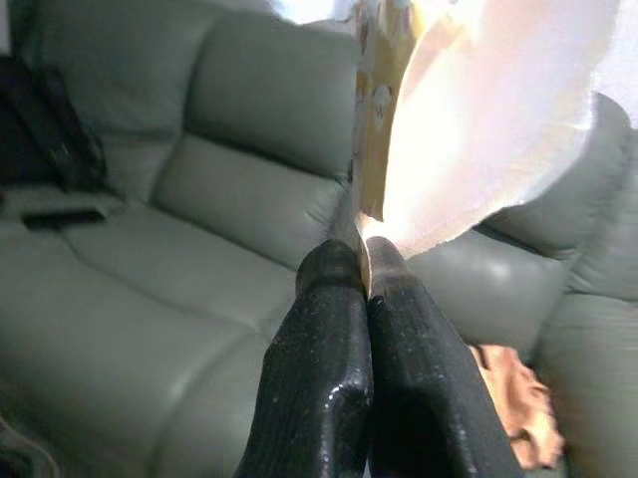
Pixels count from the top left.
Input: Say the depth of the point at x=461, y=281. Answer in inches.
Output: 33.7in.
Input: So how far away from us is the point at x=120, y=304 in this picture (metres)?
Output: 0.751m.
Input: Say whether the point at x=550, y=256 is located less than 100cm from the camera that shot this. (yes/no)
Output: Yes.
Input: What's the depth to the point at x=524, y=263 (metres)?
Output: 0.854m.
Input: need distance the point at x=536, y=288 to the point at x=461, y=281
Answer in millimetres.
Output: 155mm.
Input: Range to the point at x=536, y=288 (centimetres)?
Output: 84.2cm.
